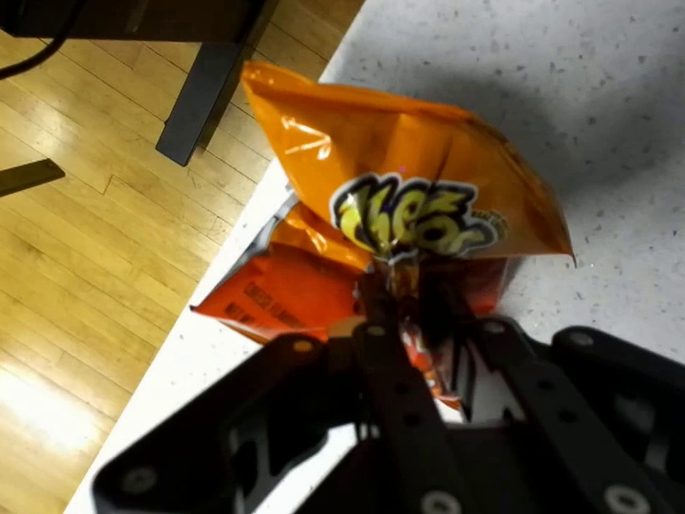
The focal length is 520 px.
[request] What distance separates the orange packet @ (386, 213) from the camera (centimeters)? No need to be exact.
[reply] Looking through the camera, the orange packet @ (386, 213) is about 14 cm away.
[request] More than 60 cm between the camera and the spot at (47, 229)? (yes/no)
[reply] yes
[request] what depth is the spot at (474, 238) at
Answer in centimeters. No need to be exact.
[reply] The spot at (474, 238) sits 15 cm from the camera.
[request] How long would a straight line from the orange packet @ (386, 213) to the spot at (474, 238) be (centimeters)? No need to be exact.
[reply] Straight-line distance, the orange packet @ (386, 213) to the spot at (474, 238): 3 cm.
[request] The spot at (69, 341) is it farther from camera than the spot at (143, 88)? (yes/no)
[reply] yes
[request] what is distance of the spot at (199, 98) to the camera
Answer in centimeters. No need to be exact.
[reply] Judging by eye, the spot at (199, 98) is 101 cm from the camera.
